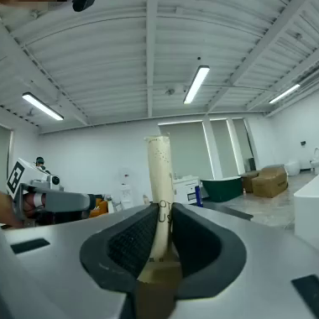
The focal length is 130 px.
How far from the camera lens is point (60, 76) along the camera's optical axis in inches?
66.42

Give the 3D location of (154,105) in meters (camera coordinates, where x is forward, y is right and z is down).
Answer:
(3.409, -0.167, -1.549)

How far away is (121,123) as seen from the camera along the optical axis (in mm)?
3782

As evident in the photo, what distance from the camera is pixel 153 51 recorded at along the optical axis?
1418 millimetres

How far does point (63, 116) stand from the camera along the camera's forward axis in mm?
2510

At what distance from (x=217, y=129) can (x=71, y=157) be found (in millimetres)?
4933

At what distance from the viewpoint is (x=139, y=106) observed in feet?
10.86

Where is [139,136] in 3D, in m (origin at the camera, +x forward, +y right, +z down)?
(3.815, -0.611, -0.702)

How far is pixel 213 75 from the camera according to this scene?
2.31 meters

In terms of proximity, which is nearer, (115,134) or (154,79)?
(154,79)

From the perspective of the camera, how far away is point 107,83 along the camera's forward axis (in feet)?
7.21

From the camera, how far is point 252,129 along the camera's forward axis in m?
4.14

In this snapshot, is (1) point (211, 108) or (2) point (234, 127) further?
(2) point (234, 127)

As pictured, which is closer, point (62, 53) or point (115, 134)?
point (62, 53)

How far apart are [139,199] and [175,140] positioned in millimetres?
2097

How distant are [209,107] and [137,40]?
302.5 cm

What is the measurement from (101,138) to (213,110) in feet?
12.55

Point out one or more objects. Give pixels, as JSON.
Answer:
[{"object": "beige squeeze tube", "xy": [160, 170]}]
